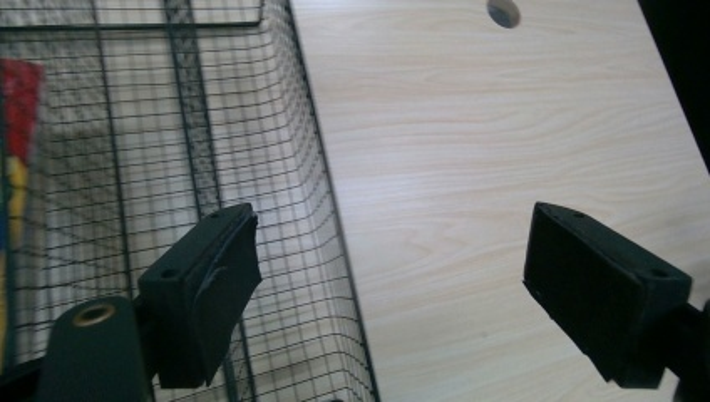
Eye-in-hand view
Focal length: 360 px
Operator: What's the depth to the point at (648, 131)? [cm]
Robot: 47.1 cm
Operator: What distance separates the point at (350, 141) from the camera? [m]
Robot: 0.354 m
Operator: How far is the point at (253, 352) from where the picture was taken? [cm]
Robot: 29.3 cm
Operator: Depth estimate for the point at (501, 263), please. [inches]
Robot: 14.4 in
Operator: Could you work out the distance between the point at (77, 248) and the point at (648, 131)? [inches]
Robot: 25.2 in
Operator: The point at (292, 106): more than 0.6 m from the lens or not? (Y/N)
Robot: N
